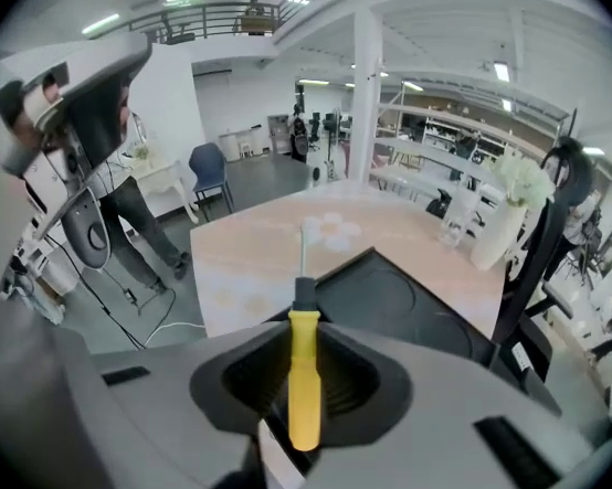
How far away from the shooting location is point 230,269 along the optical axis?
0.37 meters

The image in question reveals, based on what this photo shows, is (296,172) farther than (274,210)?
Yes

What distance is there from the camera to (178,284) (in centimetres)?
127.2

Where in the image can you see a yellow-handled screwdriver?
(304, 382)

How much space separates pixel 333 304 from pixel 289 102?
19.041 feet

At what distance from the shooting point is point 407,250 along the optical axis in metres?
0.39

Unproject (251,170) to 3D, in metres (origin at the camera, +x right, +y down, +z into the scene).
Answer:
(-1.237, -1.668, 3.464)

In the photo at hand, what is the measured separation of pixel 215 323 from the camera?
0.27 metres

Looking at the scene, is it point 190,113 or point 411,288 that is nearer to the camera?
point 411,288

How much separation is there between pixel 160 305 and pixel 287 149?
524.3 centimetres

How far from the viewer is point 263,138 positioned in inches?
170.99

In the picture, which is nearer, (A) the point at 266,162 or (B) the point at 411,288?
(B) the point at 411,288

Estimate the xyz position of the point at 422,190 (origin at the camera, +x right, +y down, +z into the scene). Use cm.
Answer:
(131.2, -60.6, 159.3)

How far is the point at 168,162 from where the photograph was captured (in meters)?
1.49

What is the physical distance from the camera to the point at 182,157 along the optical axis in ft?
5.56

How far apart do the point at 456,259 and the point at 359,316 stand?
0.36 m

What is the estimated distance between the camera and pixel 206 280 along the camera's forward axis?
34.3cm

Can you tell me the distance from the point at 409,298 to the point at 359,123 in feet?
7.49
